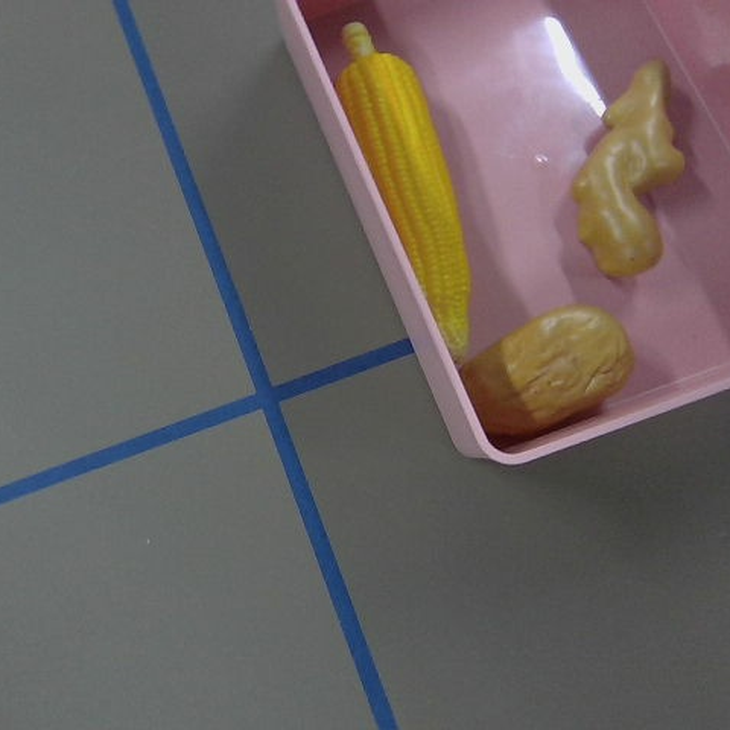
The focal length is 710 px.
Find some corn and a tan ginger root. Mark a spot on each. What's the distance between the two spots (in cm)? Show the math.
Corn: at (380, 92), depth ~ 39.5 cm
Tan ginger root: at (637, 158), depth ~ 40.0 cm
Offset across the image ~ 15.1 cm
Depth offset = 40.0 - 39.5 = 0.5 cm
Total distance = sqrt(offset across the image**2 + depth offset**2) = sqrt(15.1**2 + 0.5**2) = 15.1 cm
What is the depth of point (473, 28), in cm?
45.4
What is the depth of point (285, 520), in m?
0.40
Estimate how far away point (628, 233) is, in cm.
38.9
